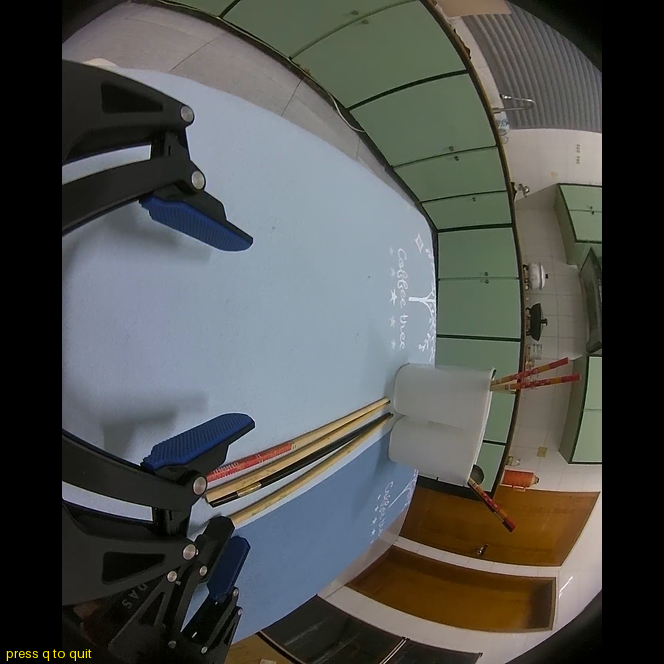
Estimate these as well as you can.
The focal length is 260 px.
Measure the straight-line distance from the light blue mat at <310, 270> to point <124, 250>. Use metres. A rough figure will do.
About 0.13 meters.

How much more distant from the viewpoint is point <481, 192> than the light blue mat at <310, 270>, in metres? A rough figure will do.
About 1.09 meters.

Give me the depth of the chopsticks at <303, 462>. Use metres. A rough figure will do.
About 0.19 meters.

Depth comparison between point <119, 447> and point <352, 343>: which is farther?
Point <352, 343>.

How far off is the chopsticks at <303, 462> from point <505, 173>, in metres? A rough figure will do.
About 1.77 meters.

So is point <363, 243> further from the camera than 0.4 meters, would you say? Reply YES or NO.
NO.

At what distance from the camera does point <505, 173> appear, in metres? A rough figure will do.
About 1.01 meters.

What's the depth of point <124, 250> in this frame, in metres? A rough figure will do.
About 0.09 meters.

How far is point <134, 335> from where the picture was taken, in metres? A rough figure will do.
About 0.10 meters.

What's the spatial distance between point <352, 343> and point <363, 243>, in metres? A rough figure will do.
About 0.10 meters.

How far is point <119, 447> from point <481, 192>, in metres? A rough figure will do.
About 1.98 meters.

